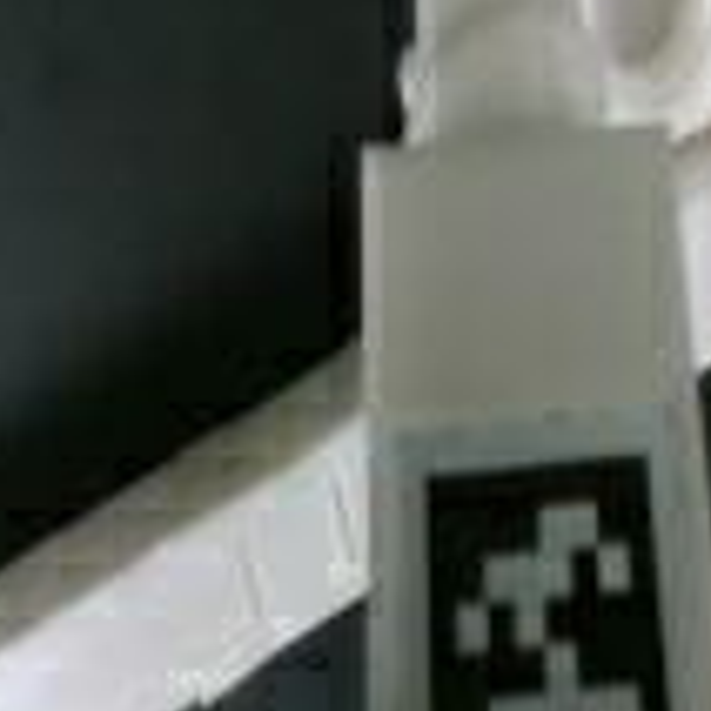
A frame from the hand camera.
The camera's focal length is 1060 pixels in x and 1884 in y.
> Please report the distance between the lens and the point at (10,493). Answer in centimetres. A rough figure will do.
The depth is 25 centimeters.
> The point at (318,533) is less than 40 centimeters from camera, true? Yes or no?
yes
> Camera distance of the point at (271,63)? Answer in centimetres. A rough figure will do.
Its depth is about 23 centimeters.
